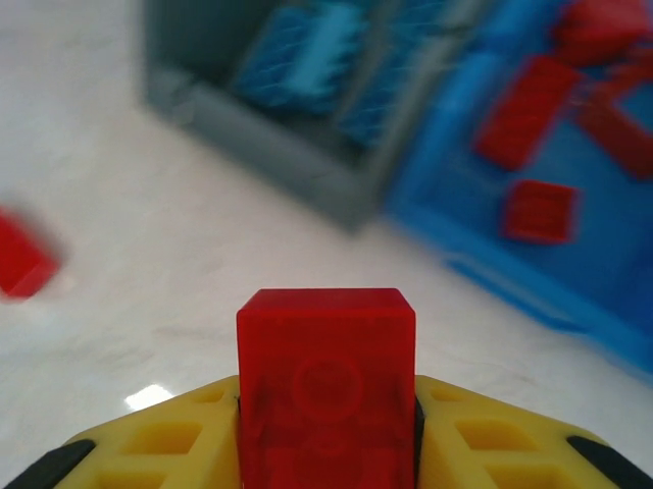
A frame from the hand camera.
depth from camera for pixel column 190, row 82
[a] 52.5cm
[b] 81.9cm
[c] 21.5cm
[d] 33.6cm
c

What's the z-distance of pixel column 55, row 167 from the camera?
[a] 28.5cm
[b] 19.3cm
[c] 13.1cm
a

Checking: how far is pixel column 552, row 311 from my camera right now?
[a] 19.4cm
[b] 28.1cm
a

